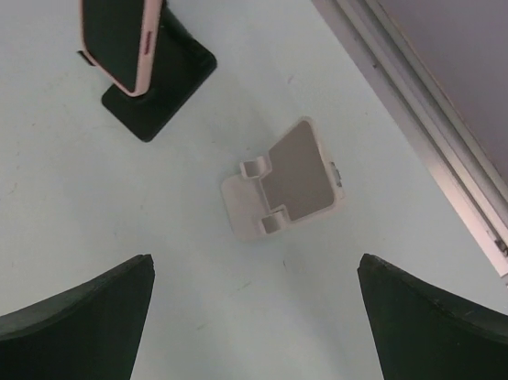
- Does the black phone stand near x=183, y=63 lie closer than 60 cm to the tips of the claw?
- Yes
